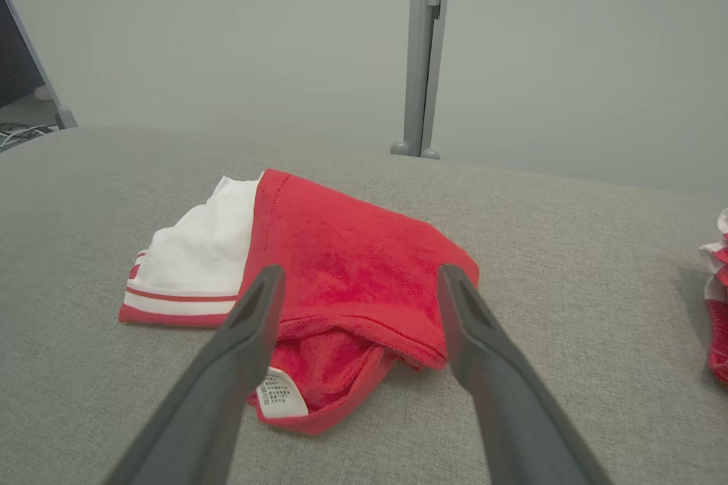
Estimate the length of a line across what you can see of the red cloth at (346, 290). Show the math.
Real size ≈ 13.8 cm
Opposite edges: (297, 430), (377, 206)
Size in pixels = √((377 - 297)² + (430 - 206)²) = 238 px
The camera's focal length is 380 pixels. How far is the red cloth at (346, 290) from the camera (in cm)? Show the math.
Depth = focal length · real size / size in pixels = 380 · 13.8 / 238 = 22.0 cm
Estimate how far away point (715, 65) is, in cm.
51.2
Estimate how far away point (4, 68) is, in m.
1.771
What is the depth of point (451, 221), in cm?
34.2
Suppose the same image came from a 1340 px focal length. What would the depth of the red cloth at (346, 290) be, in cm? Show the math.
Depth = focal length · real size / size in pixels = 1340 · 13.8 / 238 = 77.7 cm
